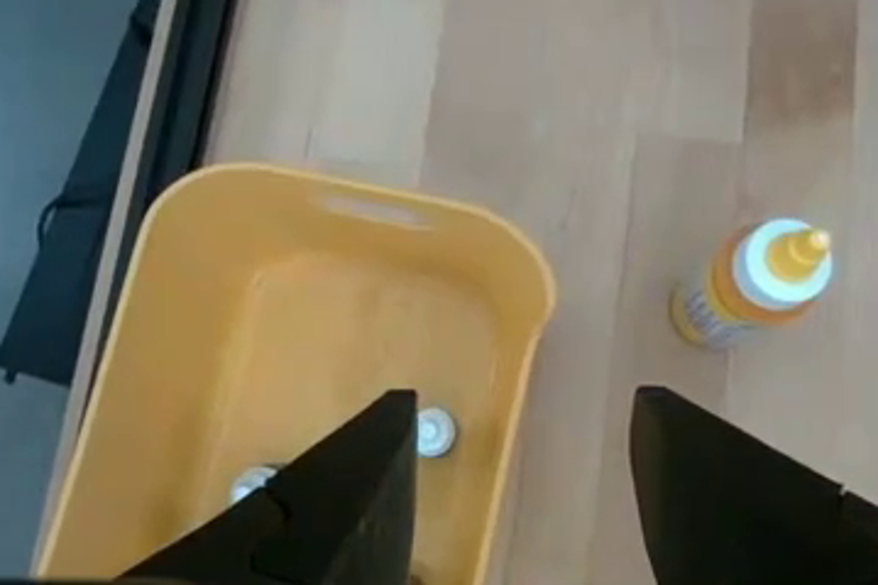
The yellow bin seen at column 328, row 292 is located 9 inches from the end effector's fingertips.
